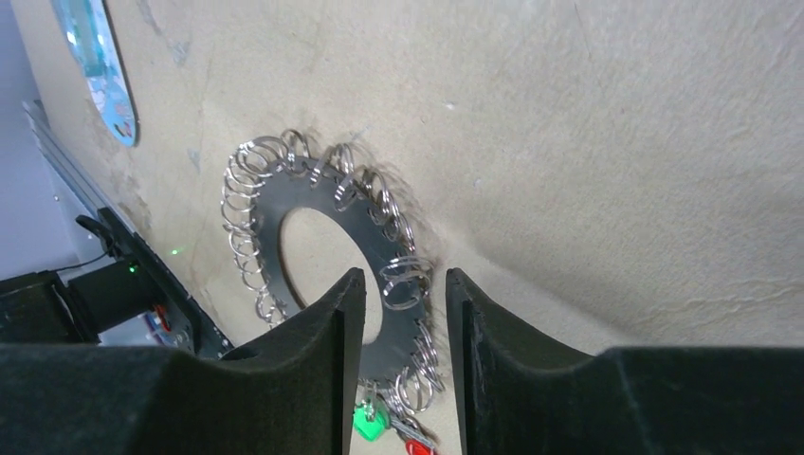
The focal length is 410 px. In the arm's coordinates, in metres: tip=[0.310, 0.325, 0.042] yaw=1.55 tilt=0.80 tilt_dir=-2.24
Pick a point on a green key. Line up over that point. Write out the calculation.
Green key: at (373, 428)
Where the gripper would land: (448, 249)
Offset right in the image: about -0.051 m
Offset up in the image: about -0.147 m
Image right, in the arm's axes = (cos(yaw), sin(yaw)) = (cos(1.55), sin(1.55)) = (0.021, 1.000)
Image up, in the arm's axes = (-sin(yaw), cos(yaw)) = (-1.000, 0.021)
Move = offset right * image right + offset up * image up = -0.051 * (0.021, 1.000) + (-0.147) * (-1.000, 0.021) = (0.146, -0.054) m
Target = tip + move = (0.310, 0.325) + (0.146, -0.054) = (0.456, 0.271) m
Length of the move = sqrt(0.146^2 + (-0.054)^2) = 0.156 m
Lined up before the move (within 0.02 m)? 0.156 >= 0.02, so no
